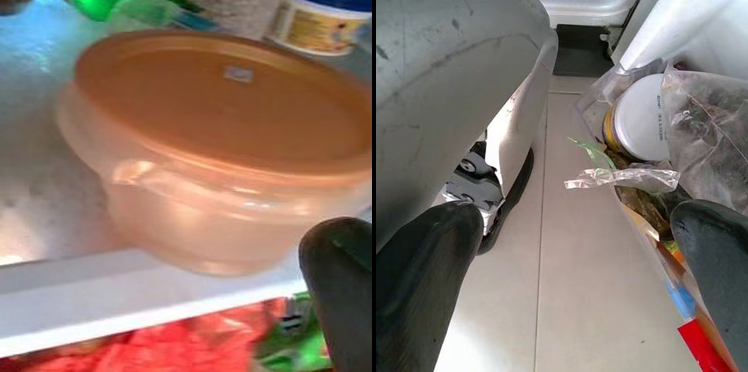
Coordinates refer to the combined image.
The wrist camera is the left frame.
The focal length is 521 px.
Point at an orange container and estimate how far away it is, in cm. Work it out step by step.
Position in the image: (233, 144)
Edges: (67, 84), (359, 213)
Size in pixels = √((359 - 67)² + (213 - 84)²) = 319 px
Actual size ≈ 12.0 cm
Distance from the camera = focal length × actual size / size in pixels = 521 × 12.0 / 319 = 19.6 cm
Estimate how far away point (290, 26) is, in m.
0.43
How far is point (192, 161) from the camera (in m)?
0.17
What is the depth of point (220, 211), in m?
0.17
